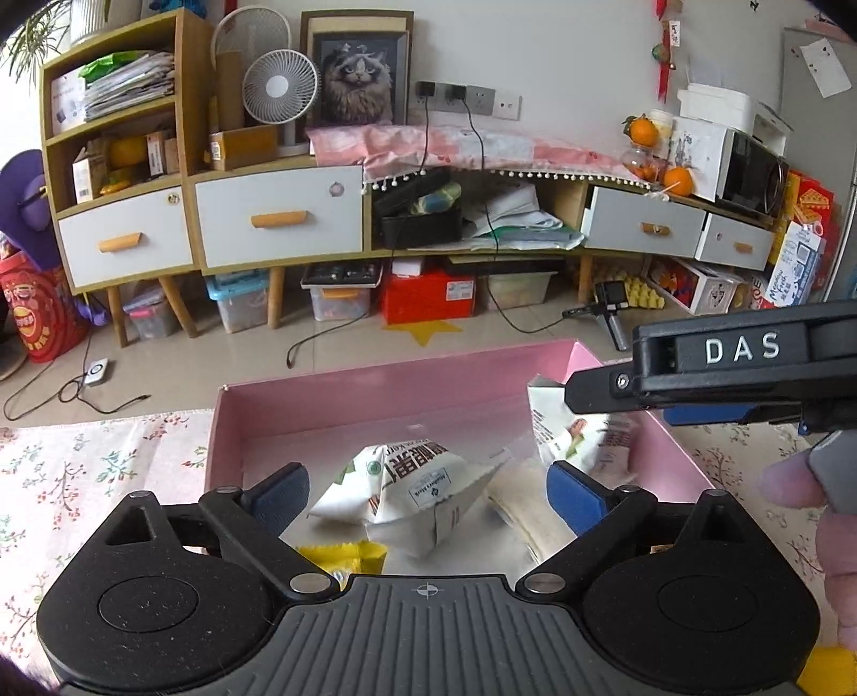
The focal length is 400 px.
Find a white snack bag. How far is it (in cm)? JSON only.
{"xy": [412, 490], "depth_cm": 17.1}
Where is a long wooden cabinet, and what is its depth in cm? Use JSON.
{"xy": [279, 213], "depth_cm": 75.5}
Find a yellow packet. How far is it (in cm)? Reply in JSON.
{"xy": [343, 557], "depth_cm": 16.0}
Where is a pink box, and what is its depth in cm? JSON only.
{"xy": [343, 396], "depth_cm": 24.7}
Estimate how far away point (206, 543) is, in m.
0.082
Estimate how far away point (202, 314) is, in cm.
92.6
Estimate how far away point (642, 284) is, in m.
1.260
